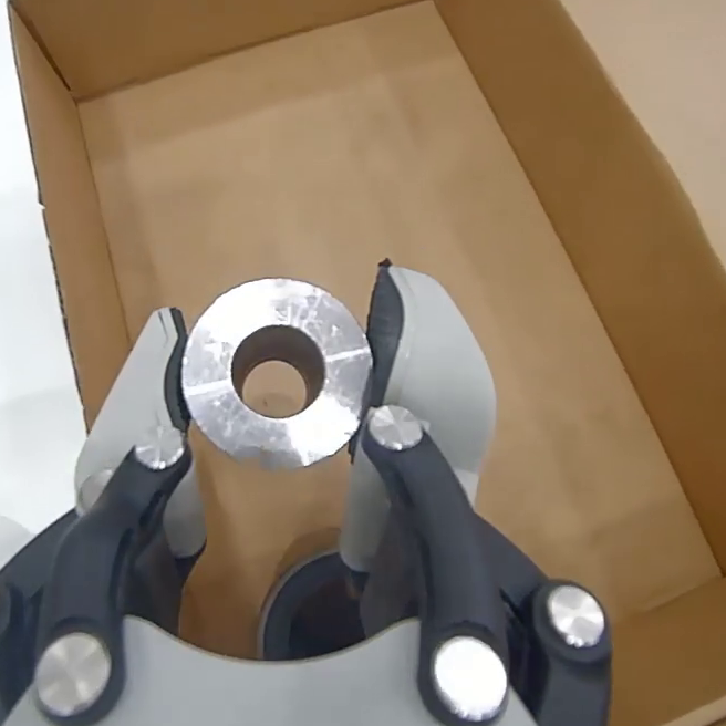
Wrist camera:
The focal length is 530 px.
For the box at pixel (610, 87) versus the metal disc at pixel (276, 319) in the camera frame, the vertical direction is up.
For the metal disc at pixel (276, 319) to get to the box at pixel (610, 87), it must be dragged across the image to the right.
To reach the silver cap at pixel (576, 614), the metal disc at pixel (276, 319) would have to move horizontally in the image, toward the right.
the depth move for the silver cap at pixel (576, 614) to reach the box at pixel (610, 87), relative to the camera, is farther
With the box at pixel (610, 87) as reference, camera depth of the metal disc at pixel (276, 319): closer.
